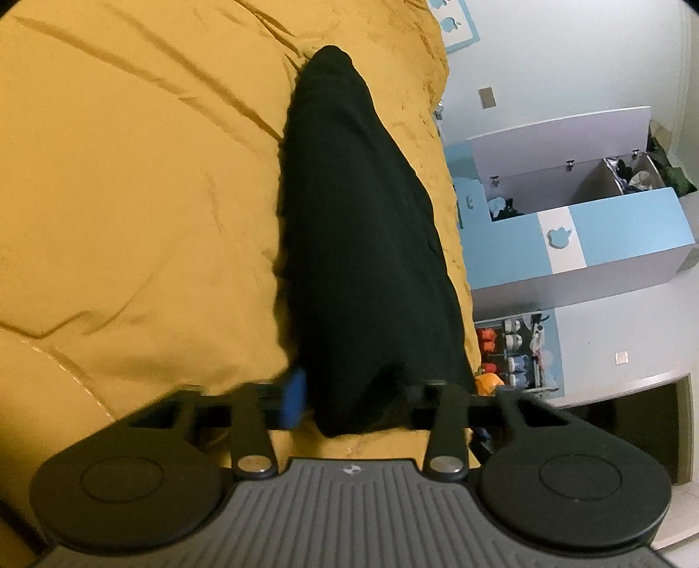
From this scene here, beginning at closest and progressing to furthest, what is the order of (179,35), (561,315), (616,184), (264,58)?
1. (179,35)
2. (264,58)
3. (616,184)
4. (561,315)

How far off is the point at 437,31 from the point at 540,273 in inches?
56.73

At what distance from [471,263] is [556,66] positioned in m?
1.523

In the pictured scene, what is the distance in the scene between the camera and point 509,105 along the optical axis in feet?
6.001

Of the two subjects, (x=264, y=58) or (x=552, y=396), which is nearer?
(x=264, y=58)

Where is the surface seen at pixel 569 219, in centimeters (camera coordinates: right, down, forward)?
(123.3, -40.9, 154.2)

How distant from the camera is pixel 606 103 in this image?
5.075ft

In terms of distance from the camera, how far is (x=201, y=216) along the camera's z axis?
139mm

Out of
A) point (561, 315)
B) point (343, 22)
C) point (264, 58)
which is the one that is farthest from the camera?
point (561, 315)

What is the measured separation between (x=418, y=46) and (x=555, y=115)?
1.317 metres

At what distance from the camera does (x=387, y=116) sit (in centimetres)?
45.5

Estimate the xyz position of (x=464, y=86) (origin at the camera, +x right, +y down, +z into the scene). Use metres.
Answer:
(0.733, -1.350, 1.771)

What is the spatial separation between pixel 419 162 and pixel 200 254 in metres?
0.530

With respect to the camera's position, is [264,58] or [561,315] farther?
[561,315]

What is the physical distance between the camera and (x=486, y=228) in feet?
5.920

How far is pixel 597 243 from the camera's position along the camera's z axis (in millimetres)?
1423

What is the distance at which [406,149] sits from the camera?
50.7 centimetres

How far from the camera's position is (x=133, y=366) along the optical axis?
0.099 m

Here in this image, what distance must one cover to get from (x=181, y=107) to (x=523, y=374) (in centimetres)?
199.4

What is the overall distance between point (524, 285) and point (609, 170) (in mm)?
1033

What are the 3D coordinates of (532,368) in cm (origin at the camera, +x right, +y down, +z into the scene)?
(106.0, 46.1, 169.4)

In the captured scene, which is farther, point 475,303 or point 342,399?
point 475,303

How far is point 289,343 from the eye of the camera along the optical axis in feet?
0.588
